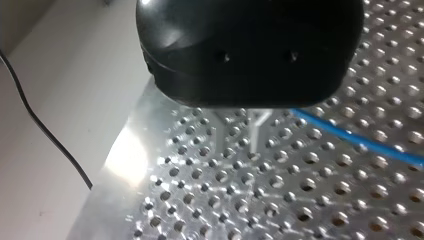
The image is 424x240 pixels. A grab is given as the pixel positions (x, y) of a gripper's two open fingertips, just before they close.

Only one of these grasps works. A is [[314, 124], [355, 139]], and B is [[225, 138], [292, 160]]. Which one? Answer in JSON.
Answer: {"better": "B", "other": "misses"}

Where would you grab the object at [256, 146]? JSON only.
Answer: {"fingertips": [[244, 136], [276, 150]]}

